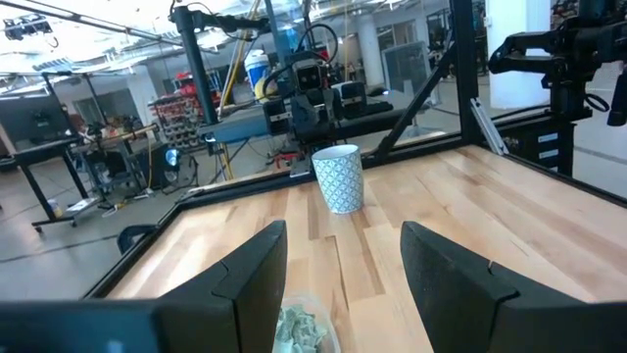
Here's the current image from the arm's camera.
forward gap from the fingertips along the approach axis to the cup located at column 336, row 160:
37.9 centimeters
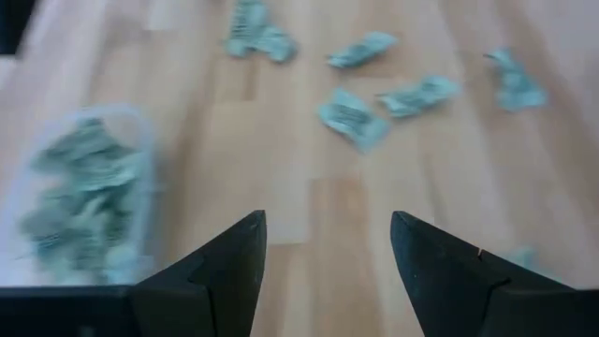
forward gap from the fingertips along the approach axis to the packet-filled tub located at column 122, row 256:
5.9 centimeters
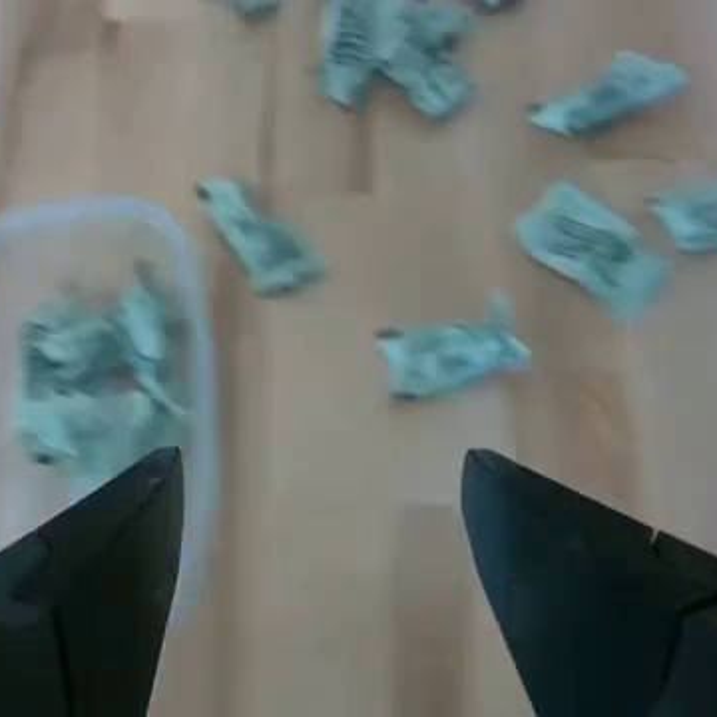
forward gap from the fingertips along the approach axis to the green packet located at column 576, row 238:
15.2 centimeters
